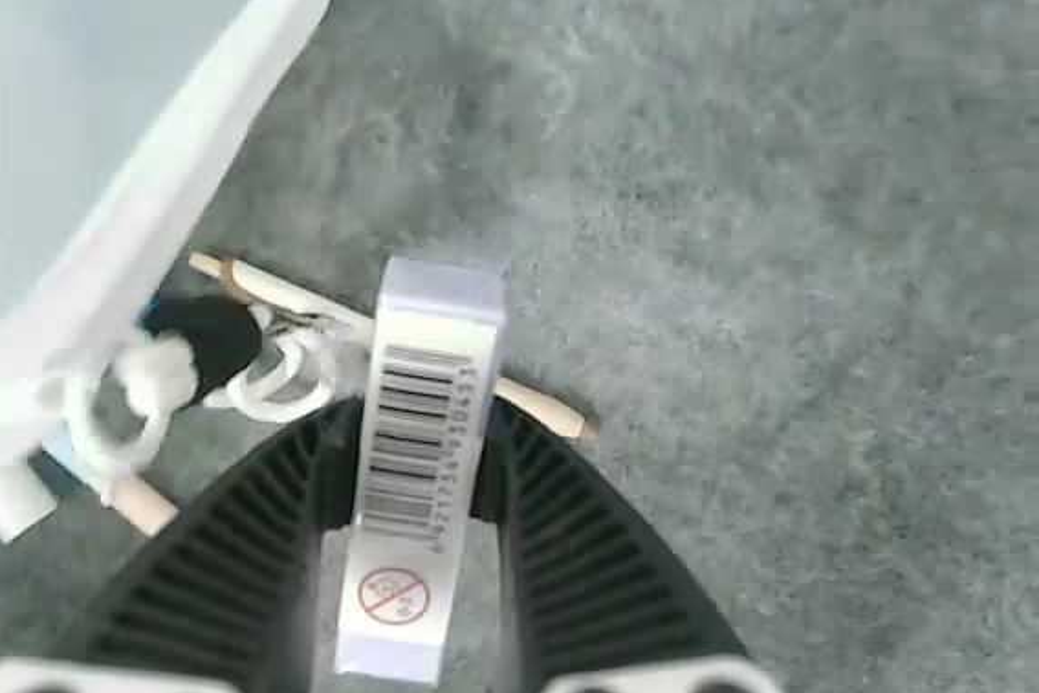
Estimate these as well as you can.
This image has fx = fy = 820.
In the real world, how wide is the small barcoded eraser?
1.7 cm
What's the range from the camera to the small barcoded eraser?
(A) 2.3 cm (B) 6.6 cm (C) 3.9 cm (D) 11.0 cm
D
